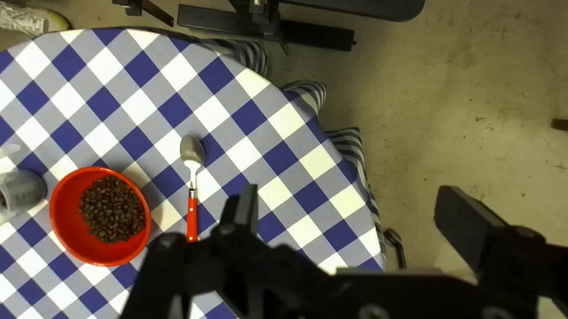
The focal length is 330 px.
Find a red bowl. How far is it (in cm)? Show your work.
Pixel: (71, 221)
Endpoints: (69, 174), (132, 259)
Size in the image = sqrt((132 - 69)^2 + (259 - 174)^2) = 106 px
Actual size ≈ 16.1 cm
Distance from the camera = focal length * actual size / size in the image = 330 * 16.1 / 106 = 50.1 cm
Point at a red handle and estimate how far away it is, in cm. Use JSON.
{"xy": [192, 215], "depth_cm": 53.1}
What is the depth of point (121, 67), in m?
0.51
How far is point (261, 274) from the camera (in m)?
0.09
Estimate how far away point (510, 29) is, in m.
1.10
